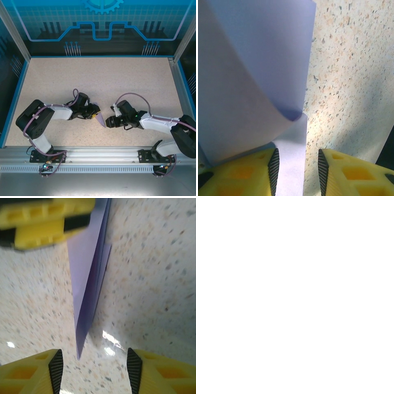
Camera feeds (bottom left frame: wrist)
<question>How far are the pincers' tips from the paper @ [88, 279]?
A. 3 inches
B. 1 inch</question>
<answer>A</answer>
